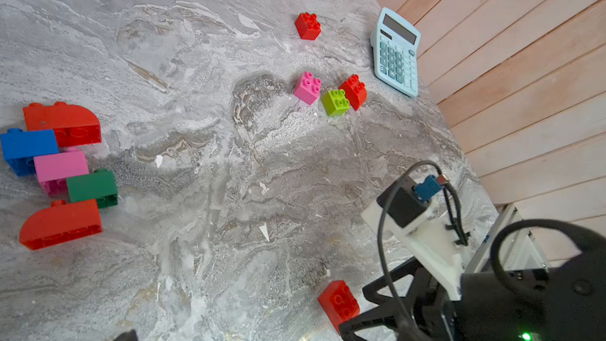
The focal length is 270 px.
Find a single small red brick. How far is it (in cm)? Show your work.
Pixel: (339, 304)
Endpoints: (326, 313), (354, 297)
Span in the image = sqrt((354 - 326)^2 + (313 - 297)^2) = 32 px
Real span: about 3.6 cm
Depth = focal length * real span / span in the image = 270 * 3.6 / 32 = 30.4 cm
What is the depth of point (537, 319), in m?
0.179
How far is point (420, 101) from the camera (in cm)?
56.7
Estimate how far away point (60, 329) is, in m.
0.195
